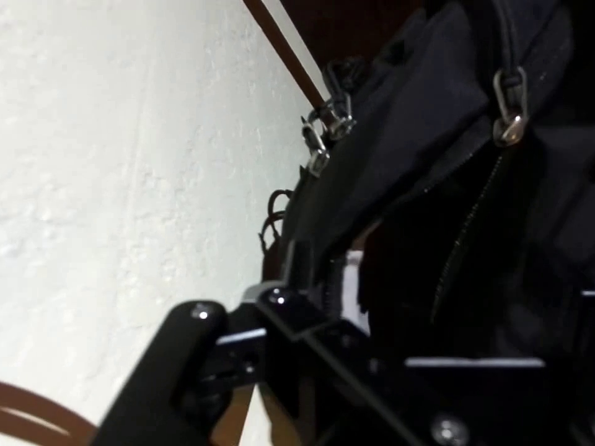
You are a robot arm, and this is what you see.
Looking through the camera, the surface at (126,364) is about 6.6 inches away.
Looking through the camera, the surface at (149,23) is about 9.4 inches away.
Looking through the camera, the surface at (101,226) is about 6.9 inches away.
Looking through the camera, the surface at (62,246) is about 6.3 inches away.
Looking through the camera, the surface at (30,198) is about 6.1 inches away.
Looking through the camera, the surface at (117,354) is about 6.5 inches away.
